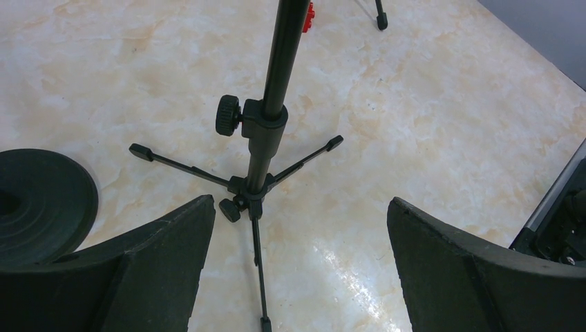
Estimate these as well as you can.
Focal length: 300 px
Work out whether the spot at pixel <394, 68> or the spot at pixel <188, 131> is the more distant one.

The spot at pixel <394, 68>.

What is the distance between the camera and the spot at pixel <280, 176>? Answer in m. A rough figure will do.

Around 0.29 metres.

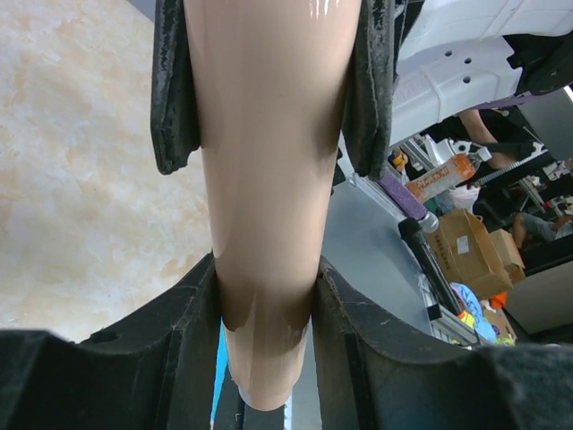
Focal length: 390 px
Work out whether the spot at pixel <235, 99> or the spot at pixel <476, 255> is the more distant one.

The spot at pixel <476, 255>.

What is the distance between the camera and the spot at pixel <230, 393>? Answer in m. A rough figure will do.

Around 0.36 metres.

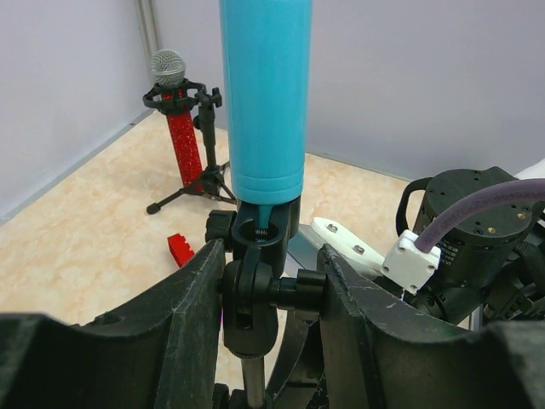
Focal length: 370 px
Work out whether the spot at pixel <513, 52> or the spot at pixel <444, 137> is the more distant one.

The spot at pixel <444, 137>.

What is the distance between the camera and the spot at pixel <354, 89>? Answer in m. A rough figure will do.

Around 0.70 metres.

